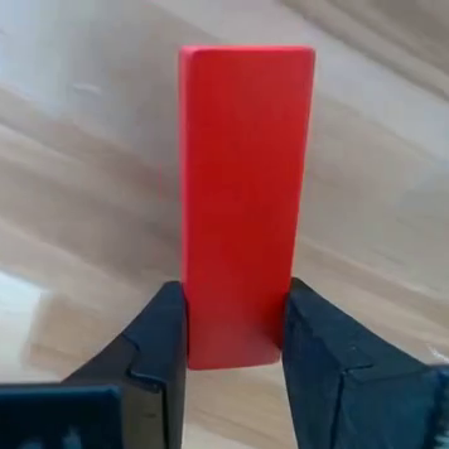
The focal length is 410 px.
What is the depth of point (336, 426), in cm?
6.3
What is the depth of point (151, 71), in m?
0.11
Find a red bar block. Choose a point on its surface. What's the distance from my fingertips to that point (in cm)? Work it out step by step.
Where the fingertips would meet: pixel (229, 297), depth ≈ 10.9 cm
Red bar block: pixel (245, 83), depth ≈ 7.6 cm
Ahead = object depth − fingertip depth = 7.6 − 10.9 = -3.3 cm
Right of the fingertips ≈ 0.0 cm
Down from the fingertips ≈ -4.5 cm
Straight-line distance = √(ahead² + right² + down²) = √((-3.3)² + 0.0² + (-4.5)²) = 5.6 cm
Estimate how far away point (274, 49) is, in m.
0.07
